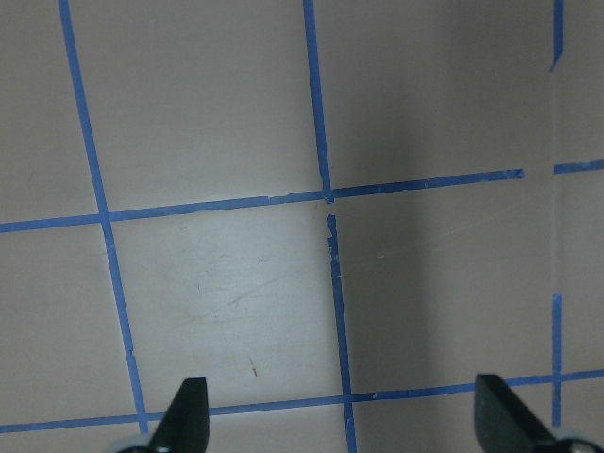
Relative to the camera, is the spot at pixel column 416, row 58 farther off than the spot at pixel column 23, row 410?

No

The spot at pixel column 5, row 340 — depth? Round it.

49 cm

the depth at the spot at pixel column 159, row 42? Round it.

43 cm

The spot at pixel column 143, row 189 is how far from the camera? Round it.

46 cm

